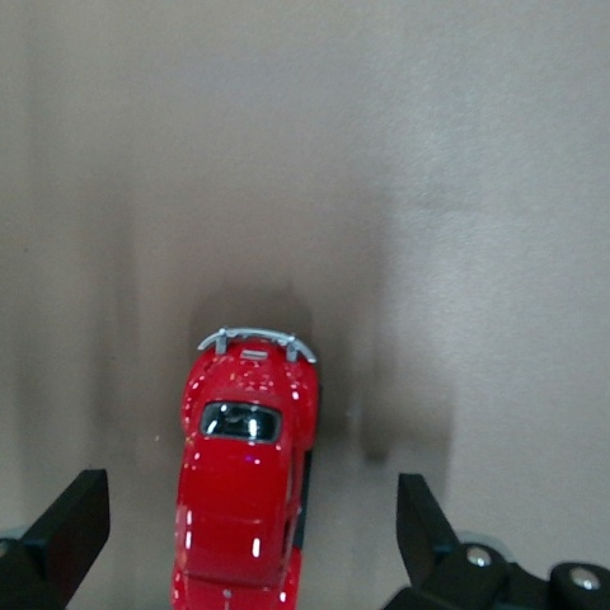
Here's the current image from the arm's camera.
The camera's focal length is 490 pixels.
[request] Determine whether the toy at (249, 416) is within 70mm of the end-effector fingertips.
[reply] Yes
